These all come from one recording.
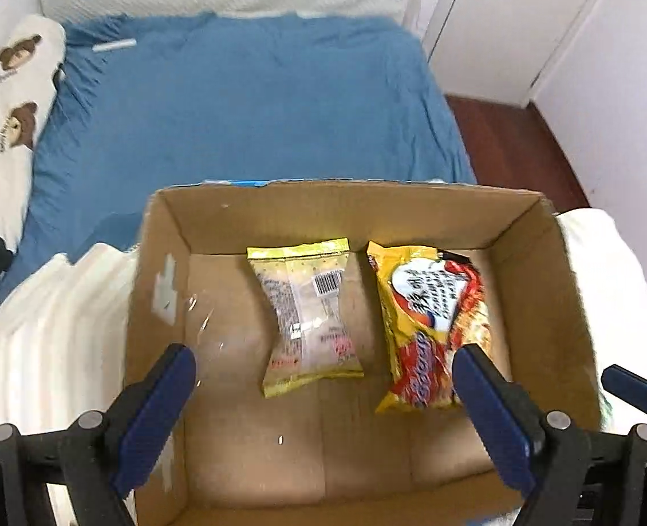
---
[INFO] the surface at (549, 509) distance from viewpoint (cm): 4
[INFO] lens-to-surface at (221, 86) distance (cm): 86
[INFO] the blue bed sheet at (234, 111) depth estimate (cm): 83
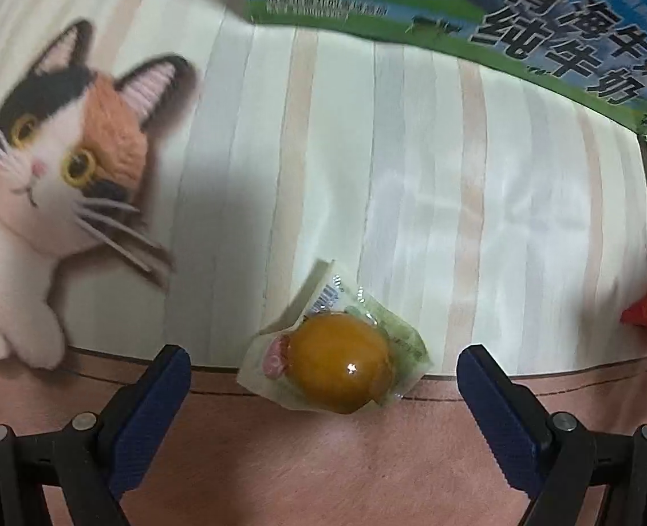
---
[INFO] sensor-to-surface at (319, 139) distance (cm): 20
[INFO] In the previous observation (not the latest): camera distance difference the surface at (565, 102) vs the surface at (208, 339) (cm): 130
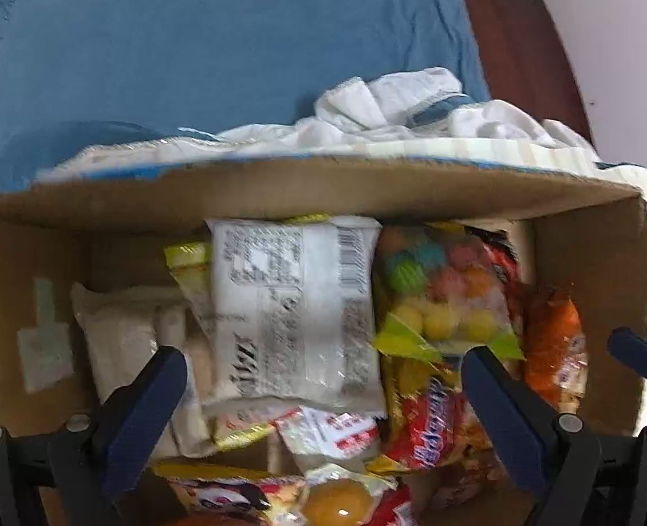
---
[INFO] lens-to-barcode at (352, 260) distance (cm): 15
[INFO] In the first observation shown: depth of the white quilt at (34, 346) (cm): 25
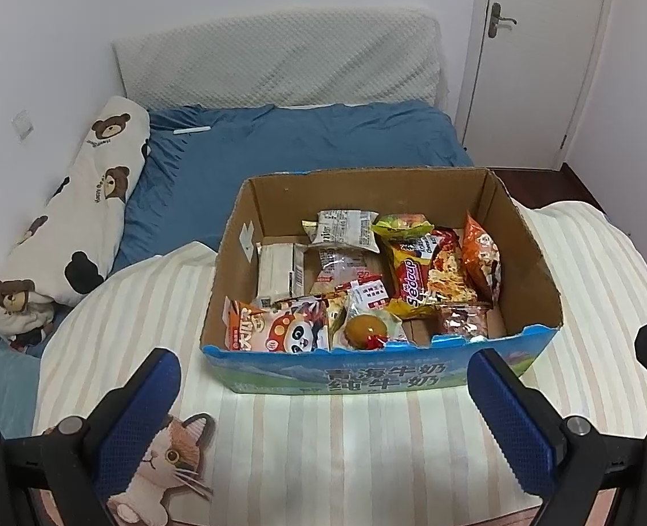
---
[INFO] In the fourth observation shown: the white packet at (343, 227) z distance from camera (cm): 42
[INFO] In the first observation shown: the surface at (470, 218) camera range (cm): 29
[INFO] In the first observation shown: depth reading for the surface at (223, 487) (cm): 24
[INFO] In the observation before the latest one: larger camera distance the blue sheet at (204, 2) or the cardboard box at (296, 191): blue sheet
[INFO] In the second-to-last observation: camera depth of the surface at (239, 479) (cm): 15
